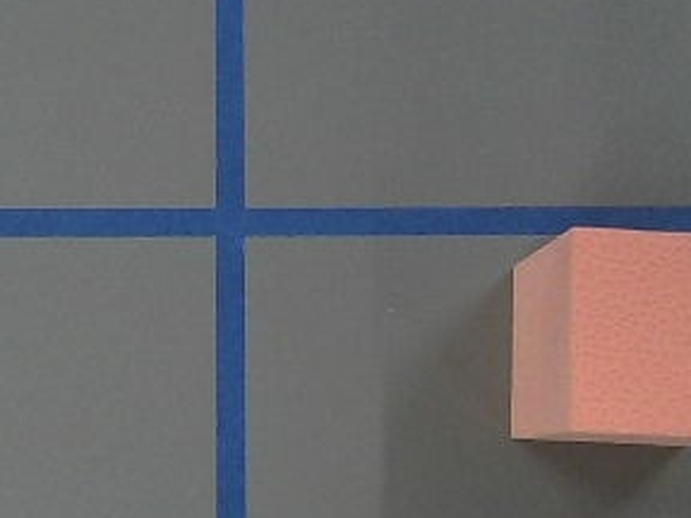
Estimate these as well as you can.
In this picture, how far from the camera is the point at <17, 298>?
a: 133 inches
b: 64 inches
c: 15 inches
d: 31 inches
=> c
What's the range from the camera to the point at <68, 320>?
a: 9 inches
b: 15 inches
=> b
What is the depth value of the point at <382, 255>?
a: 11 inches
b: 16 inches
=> b
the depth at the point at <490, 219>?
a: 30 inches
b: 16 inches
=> b
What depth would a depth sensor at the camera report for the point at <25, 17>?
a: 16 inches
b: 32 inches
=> a
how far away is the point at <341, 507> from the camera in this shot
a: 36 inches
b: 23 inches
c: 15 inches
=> c
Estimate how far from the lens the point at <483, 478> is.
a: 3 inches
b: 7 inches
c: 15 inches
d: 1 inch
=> c
